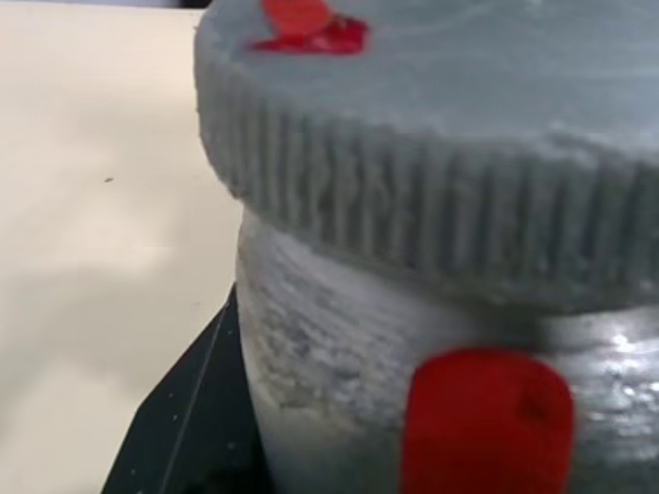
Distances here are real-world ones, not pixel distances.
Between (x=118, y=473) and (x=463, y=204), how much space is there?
0.038 m

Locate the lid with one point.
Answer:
[538, 112]

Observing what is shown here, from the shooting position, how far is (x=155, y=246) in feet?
1.174

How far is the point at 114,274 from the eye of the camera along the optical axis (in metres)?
0.340

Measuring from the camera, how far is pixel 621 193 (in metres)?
0.048

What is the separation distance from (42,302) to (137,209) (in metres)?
0.079

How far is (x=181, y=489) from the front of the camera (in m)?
0.060

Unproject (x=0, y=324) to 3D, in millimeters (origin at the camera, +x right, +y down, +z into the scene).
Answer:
(-140, 33, 315)

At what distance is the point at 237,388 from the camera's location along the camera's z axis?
2.73 inches

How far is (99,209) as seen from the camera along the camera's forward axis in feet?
1.271

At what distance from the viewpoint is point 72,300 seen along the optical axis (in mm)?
326

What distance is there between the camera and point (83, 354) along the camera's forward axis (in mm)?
297

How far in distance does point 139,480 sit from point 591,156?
4.6 cm

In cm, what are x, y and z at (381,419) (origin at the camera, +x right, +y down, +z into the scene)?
(0.4, 1.4, 5.6)
